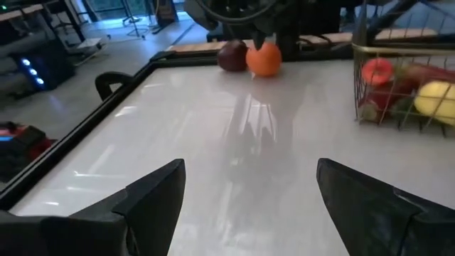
If they were exactly equal in size, which would fill less of the frame: the small red round fruit seen at 378,67 or the round red toy fruit seen at 231,55?
a. the round red toy fruit
b. the small red round fruit
a. the round red toy fruit
The arm must reach the round red toy fruit seen at 231,55, starting from the small red round fruit seen at 378,67; which direction across the image is that, right or left?
a. right
b. left
b. left
Sweeping the small red round fruit seen at 378,67 farther from the round red toy fruit seen at 231,55: fingers go on which side of the small red round fruit seen at 378,67, right or left, in the camera view?
a. right
b. left
b. left
If the small red round fruit seen at 378,67 and the round red toy fruit seen at 231,55 were towed in a line straight toward the camera, would the small red round fruit seen at 378,67 be in front?
a. yes
b. no
a. yes
